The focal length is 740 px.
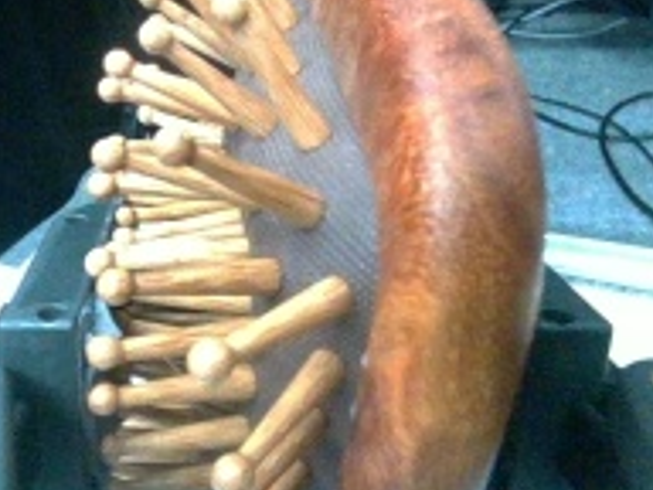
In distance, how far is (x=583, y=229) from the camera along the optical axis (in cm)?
131.1

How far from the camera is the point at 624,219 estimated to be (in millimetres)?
1310

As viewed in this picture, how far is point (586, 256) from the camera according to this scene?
1.263m

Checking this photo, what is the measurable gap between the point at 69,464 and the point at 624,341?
12.49 inches

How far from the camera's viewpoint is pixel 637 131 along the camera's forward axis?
1.467 meters

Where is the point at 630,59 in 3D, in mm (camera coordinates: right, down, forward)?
(615, -385, 1640)

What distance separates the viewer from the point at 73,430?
0.241ft

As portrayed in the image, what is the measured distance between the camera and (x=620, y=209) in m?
1.330

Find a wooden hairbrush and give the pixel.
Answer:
[362,273]

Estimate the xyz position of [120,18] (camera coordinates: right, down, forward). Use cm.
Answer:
(-36.7, -40.5, 126.9)

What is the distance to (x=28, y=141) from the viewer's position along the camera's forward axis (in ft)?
3.953

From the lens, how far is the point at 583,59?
5.510 feet
